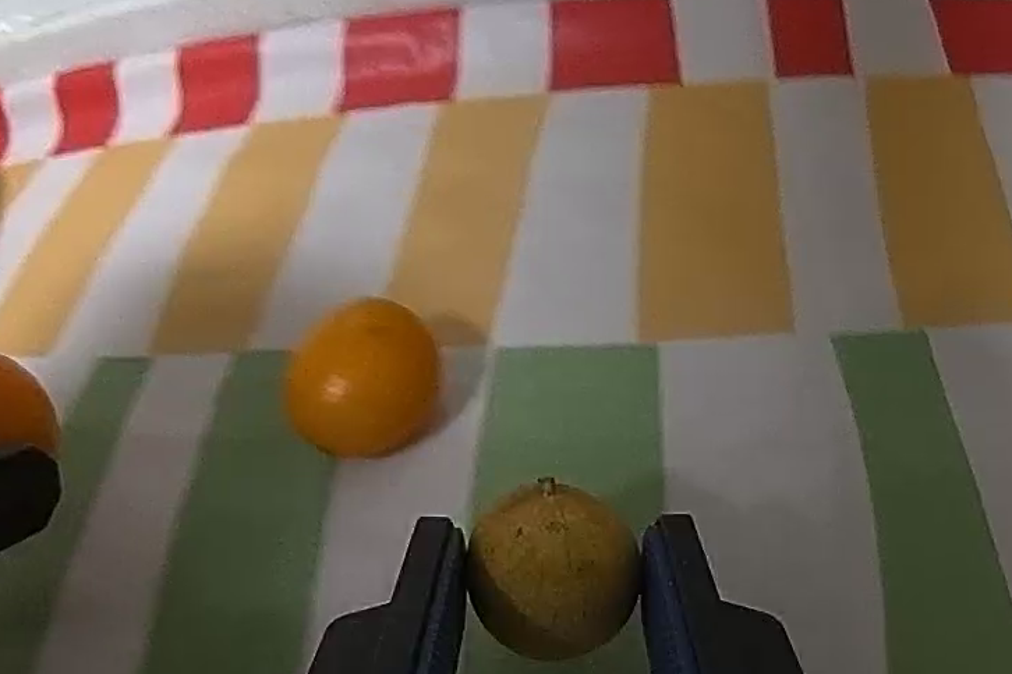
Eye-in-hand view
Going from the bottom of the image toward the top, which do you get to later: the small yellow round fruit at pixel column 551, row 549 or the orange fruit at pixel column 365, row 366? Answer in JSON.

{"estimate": "the orange fruit"}

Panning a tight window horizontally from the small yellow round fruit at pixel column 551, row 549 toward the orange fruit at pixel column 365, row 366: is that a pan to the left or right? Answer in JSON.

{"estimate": "left"}

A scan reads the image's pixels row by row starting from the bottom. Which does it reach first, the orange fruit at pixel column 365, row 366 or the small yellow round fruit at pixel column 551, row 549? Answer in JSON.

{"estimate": "the small yellow round fruit"}

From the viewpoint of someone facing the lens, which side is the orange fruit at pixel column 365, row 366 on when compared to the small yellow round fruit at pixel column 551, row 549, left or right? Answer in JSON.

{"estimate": "right"}

